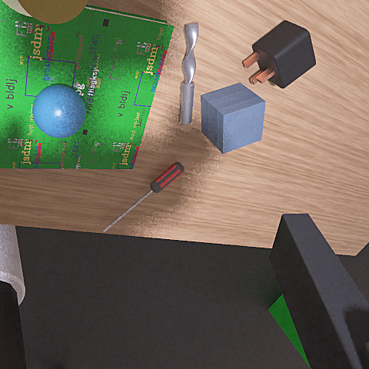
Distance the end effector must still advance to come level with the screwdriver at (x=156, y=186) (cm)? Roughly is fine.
About 25 centimeters, forward only.
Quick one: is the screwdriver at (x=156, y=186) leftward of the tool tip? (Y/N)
N
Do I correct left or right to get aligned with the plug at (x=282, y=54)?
Hmm, right.
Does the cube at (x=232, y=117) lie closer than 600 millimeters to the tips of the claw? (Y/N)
Y
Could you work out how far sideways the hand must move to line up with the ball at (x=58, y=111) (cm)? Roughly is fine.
5 centimeters left, more or less.
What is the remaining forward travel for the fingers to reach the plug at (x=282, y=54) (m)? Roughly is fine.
Roughly 0.26 meters.
